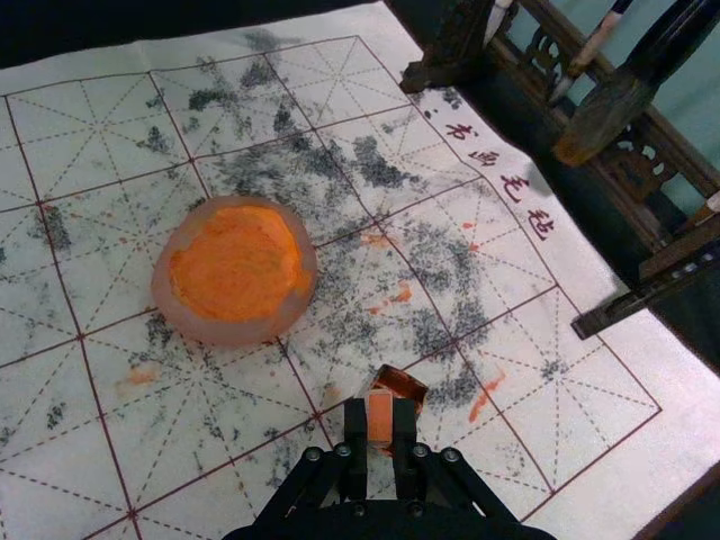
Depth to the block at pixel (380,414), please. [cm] It's 15.2 centimeters away.
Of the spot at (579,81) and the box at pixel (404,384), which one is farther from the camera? It's the spot at (579,81).
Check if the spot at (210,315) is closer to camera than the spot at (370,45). Yes.
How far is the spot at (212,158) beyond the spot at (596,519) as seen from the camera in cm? 7.8 centimeters more distance.
